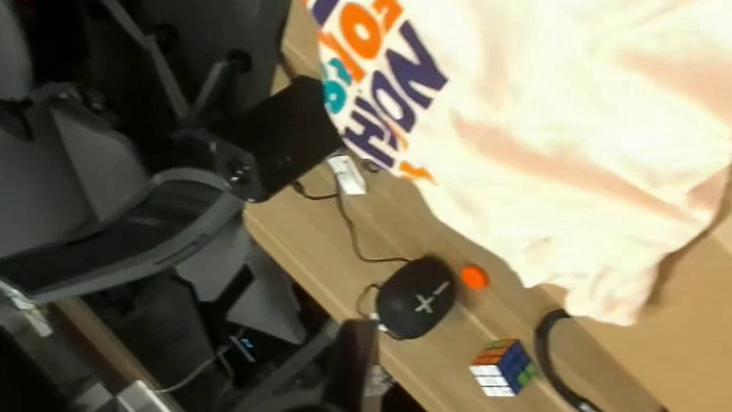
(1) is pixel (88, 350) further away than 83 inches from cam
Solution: yes
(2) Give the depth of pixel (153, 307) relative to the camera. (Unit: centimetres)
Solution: 315.6 centimetres
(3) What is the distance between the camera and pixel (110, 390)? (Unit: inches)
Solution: 109.9 inches
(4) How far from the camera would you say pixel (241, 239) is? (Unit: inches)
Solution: 77.4 inches
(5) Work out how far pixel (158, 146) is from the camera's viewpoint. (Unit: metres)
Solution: 2.753 metres
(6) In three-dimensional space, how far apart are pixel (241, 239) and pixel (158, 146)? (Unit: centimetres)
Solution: 93.0 centimetres
